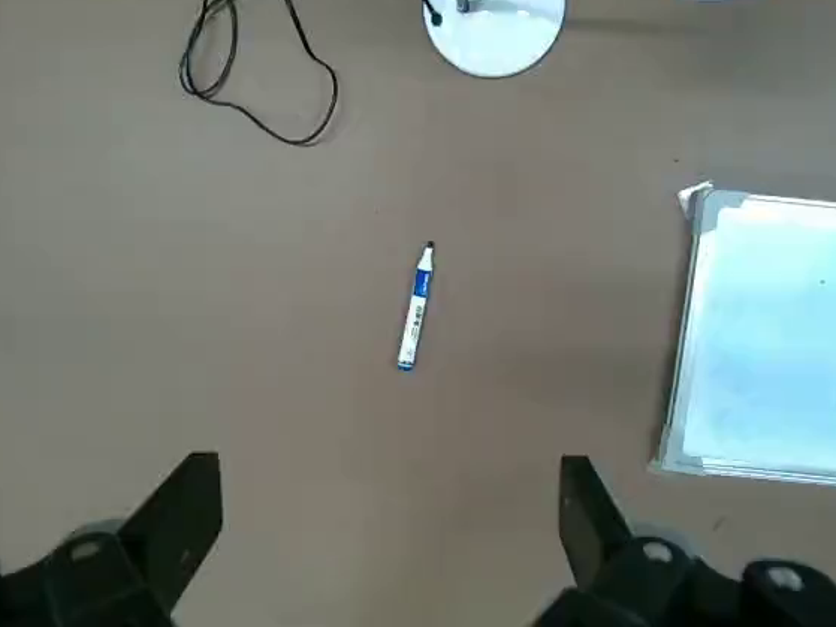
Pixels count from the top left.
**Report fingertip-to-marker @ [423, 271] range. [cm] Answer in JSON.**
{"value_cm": 44.9}

